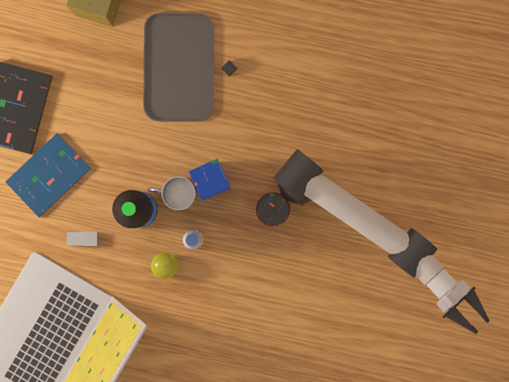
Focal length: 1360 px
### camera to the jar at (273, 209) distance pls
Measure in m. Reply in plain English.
The jar at (273, 209) sits 3.16 metres from the camera.

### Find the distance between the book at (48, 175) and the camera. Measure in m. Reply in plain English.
The camera is separated from the book at (48, 175) by 3.29 metres.

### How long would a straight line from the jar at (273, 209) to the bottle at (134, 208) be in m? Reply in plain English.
The real-world distance between the jar at (273, 209) and the bottle at (134, 208) is approximately 0.35 metres.

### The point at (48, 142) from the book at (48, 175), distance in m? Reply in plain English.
The 3D distance between the point at (48, 142) and the book at (48, 175) comes to 0.08 metres.

